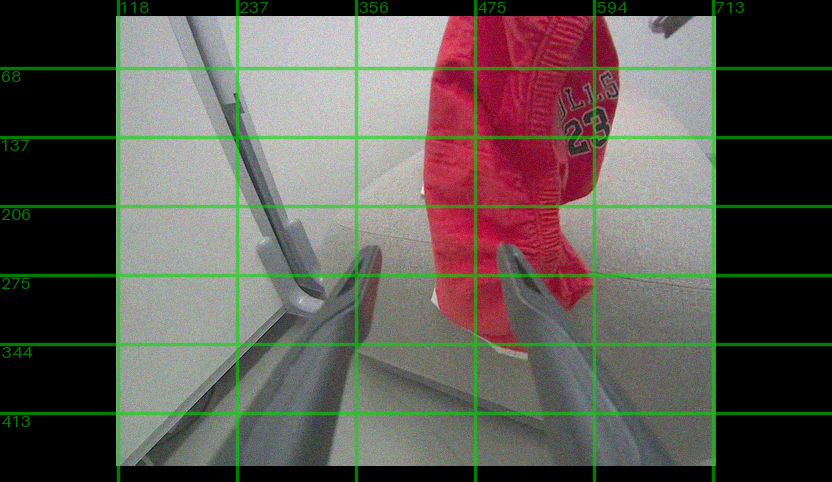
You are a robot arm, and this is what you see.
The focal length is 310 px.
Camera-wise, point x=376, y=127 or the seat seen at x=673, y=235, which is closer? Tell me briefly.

The nearer one is the seat seen at x=673, y=235.

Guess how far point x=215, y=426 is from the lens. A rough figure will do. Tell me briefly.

58 centimeters, roughly.

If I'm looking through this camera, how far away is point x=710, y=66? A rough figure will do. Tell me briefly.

89 centimeters.

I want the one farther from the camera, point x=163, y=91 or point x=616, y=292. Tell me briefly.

Looks like point x=163, y=91.

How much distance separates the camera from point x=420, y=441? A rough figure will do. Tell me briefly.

Depth: 50 centimeters.

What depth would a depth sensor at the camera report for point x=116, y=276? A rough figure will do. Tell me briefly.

Its depth is about 45 centimeters.

